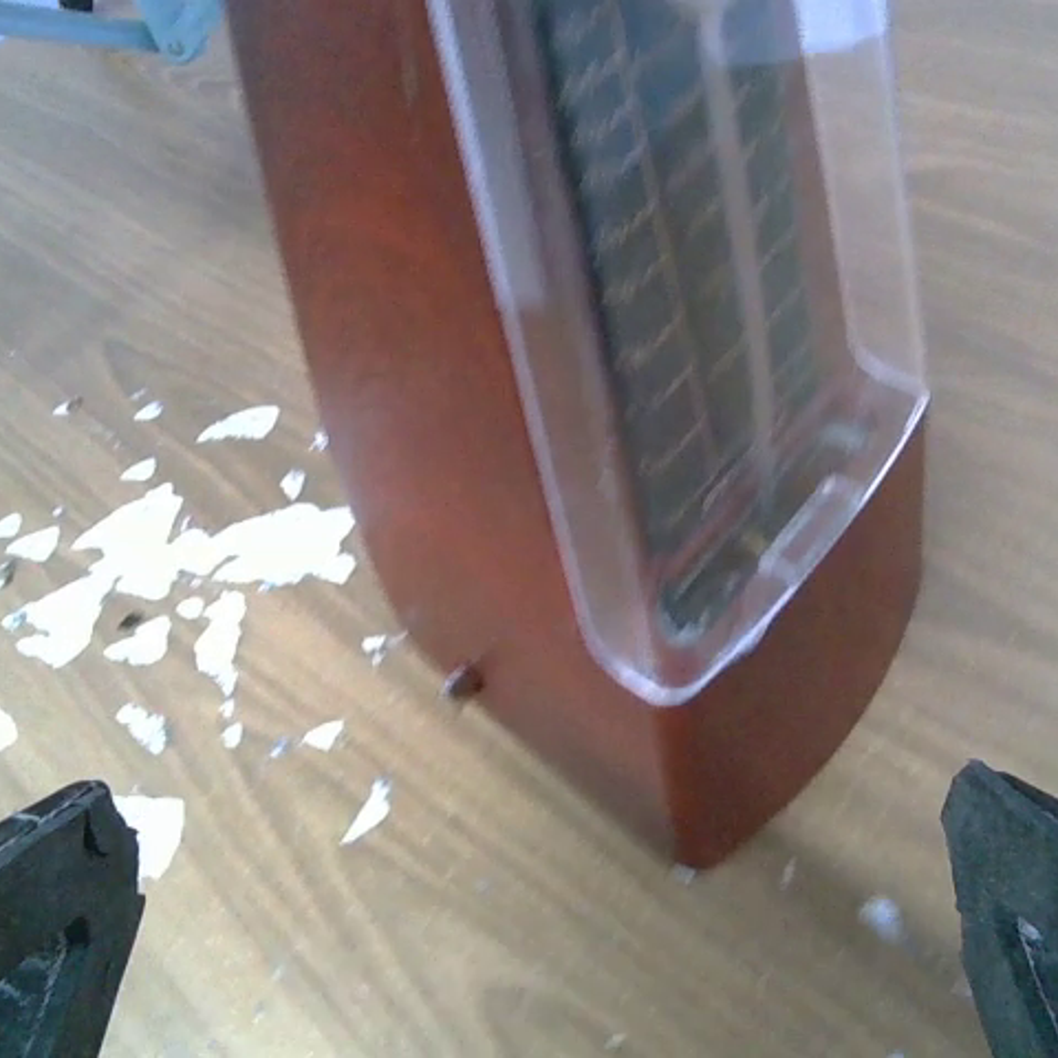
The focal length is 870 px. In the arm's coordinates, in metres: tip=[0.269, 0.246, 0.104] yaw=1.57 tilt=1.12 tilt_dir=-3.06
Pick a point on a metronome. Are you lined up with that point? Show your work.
Metronome: pixel (717, 596)
Where the gripper would land, going straight down: (624, 981)
Offset right in the image ≈ 0.025 m
Offset up in the image ≈ 0.043 m
Image right, in the arm's axes = (cos(yaw), sin(yaw)) = (cos(1.57), sin(1.57)) = (0.001, 1.000)
Image up, in the arm's axes = (-sin(yaw), cos(yaw)) = (-1.000, 0.001)
Move = offset right * image right + offset up * image up = 0.025 * (0.001, 1.000) + 0.043 * (-1.000, 0.001) = (-0.043, 0.025) m
Target = tip + move = (0.269, 0.246) + (-0.043, 0.025) = (0.226, 0.271) m
Length of the move = sqrt((-0.043)^2 + 0.025^2) = 0.050 m
Lined up (within 0.02 m)? 0.050 >= 0.02, so no
